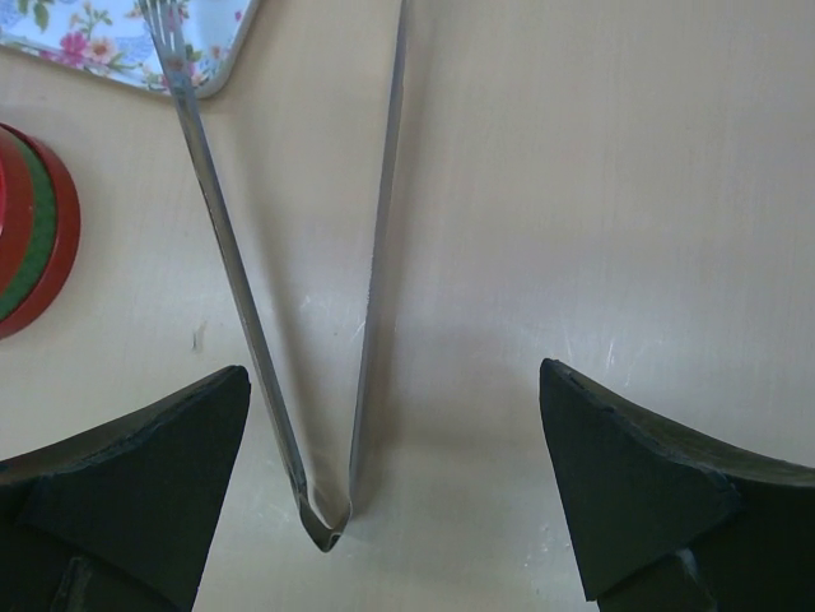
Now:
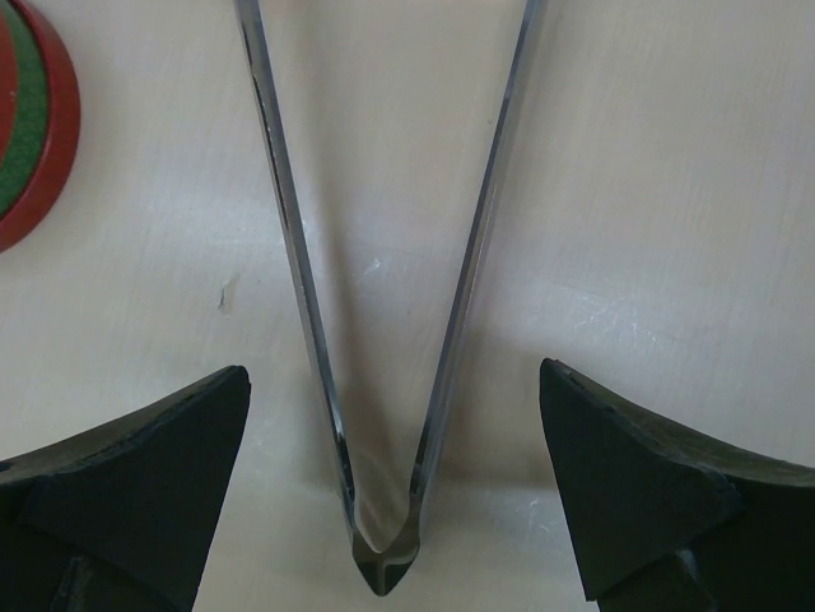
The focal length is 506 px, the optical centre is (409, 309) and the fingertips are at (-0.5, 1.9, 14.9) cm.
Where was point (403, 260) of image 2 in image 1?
[327, 294]
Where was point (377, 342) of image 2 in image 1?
[315, 360]
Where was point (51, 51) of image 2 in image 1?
[57, 174]
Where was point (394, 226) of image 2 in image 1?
[318, 270]
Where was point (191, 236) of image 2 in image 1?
[168, 297]
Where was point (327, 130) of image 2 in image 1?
[259, 202]
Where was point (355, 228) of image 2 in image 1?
[290, 274]
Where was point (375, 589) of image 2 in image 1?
[322, 549]
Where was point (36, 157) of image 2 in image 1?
[48, 252]
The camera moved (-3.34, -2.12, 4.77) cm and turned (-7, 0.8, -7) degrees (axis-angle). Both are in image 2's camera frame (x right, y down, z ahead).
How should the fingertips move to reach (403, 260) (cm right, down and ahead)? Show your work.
In image 1: (327, 294)
Lens distortion: small
Without the rotation = (327, 294) rotated by (7, -0.8, 7) degrees = (325, 221)
Parallax in x = 325 − 403 = -78 px
Pixels from centre = 325 − 409 = -84 px
Depth = (focal length × move right − pixels from centre × move ahead) ÷ parallax = (506 × (-3.34) − (-84) × 4.77) ÷ (-78) = (-1690.04 − (-400.68)) ÷ (-78) = -1289.36 ÷ (-78) = 16.5 cm
Right of the camera = (x − centre x) × depth ÷ focal length = (403 − 409) × 16.5 ÷ 506 = -0.2 cm
Down from the camera = (y − centre y) × depth ÷ focal length = (260 − 309) × 16.5 ÷ 506 = -1.6 cm
From the fingertips = (right, down, depth) − fingertips = (-0.2, -1.6, 16.5) − (-0.5, 1.9, 14.9) = (0.3, -3.5, 1.6) cm
Between the fingers? no
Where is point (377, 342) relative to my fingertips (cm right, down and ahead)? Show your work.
In image 1: (315, 360)
Lens distortion: small
Without the rotation = (315, 360) rotated by (7, -0.8, 7) degrees = (306, 286)
Parallax in x = 306 − 377 = -71 px
Pixels from centre = 306 − 409 = -103 px
Depth = (focal length × move right − pixels from centre × move ahead) ÷ parallax = (506 × (-3.34) − (-103) × 4.77) ÷ (-71) = (-1690.04 − (-491.31)) ÷ (-71) = -1198.73 ÷ (-71) = 16.9 cm
Right of the camera = (x − centre x) × depth ÷ focal length = (377 − 409) × 16.9 ÷ 506 = -1.1 cm
Down from the camera = (y − centre y) × depth ÷ focal length = (342 − 309) × 16.9 ÷ 506 = 1.1 cm
From the fingertips = (right, down, depth) − fingertips = (-1.1, 1.1, 16.9) − (-0.5, 1.9, 14.9) = (-0.6, -0.8, 2.0) cm
Between the fingers? no
